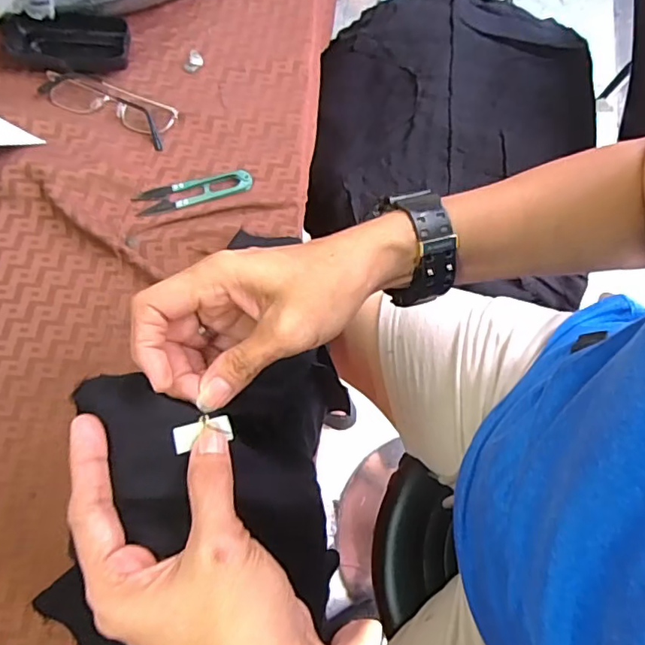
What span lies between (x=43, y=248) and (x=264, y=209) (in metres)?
0.188

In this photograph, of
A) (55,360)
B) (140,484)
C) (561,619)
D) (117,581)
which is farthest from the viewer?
(55,360)

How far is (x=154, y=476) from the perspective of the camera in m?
0.266

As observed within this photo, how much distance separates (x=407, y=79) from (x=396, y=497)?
19.22 inches

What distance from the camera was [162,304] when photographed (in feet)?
0.874

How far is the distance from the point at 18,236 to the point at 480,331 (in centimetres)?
42.3

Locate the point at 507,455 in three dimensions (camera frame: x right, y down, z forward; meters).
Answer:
(0.145, 0.105, 0.409)

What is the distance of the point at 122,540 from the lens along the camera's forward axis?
244 millimetres

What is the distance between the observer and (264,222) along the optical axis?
0.466m

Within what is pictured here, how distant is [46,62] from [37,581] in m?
0.440

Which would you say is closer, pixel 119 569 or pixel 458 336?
pixel 119 569

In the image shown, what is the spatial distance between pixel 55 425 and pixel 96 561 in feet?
0.658

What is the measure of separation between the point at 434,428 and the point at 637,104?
0.455 meters

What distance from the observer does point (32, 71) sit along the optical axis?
520 mm

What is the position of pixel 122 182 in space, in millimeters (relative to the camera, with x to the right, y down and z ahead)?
(-173, -122, 470)

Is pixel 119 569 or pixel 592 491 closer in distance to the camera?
pixel 119 569

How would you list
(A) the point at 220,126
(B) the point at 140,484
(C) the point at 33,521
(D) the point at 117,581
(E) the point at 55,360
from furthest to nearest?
(A) the point at 220,126 > (E) the point at 55,360 > (C) the point at 33,521 > (B) the point at 140,484 > (D) the point at 117,581

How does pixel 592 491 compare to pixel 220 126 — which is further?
pixel 220 126

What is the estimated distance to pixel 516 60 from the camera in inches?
25.39

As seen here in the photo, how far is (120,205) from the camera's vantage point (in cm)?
46.9

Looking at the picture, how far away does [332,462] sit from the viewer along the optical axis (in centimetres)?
101.8

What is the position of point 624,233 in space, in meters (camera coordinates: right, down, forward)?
(0.193, -0.057, 0.330)

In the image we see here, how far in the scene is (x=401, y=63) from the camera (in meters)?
0.649
